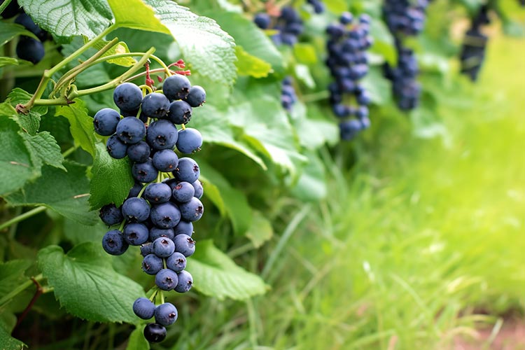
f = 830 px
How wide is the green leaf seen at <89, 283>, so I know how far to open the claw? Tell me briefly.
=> Best guess: 0.036 metres.
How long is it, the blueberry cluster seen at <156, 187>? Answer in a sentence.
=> I'd guess 0.120 metres.
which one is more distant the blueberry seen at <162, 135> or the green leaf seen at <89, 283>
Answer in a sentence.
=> That would be the green leaf.
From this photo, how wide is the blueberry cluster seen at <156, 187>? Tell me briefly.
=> 0.047 metres wide.
